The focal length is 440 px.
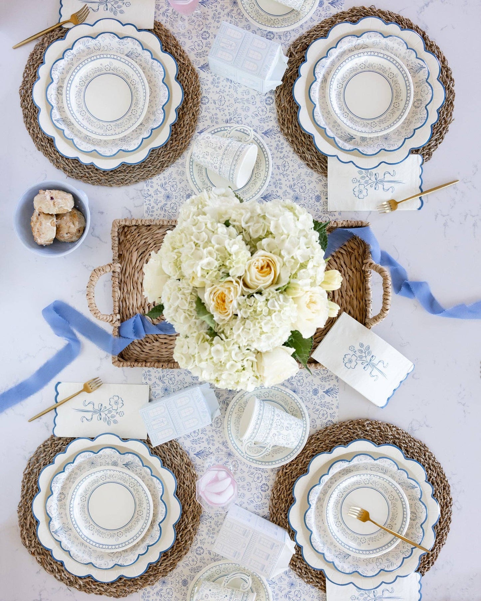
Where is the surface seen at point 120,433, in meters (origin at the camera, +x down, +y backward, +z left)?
(0.37, -1.23, 0.34)

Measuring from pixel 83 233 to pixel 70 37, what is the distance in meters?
0.54

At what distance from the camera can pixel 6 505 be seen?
1279 mm

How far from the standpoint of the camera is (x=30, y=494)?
1.24 m

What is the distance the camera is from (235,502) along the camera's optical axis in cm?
125

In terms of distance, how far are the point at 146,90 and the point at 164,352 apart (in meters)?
0.72

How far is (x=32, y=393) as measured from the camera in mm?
1269

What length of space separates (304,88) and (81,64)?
611 millimetres

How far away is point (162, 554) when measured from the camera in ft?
3.98

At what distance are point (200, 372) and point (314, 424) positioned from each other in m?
0.59

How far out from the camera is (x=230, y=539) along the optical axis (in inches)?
46.3

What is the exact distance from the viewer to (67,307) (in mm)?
1269

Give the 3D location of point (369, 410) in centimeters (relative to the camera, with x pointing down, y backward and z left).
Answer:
(31, -125, -37)

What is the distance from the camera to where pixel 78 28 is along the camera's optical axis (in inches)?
47.2

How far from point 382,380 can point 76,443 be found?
86cm

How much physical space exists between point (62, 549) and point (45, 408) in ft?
1.27

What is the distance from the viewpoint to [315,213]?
1.24 meters

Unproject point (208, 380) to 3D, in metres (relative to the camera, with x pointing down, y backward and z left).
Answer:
(0.15, -0.79, 0.06)
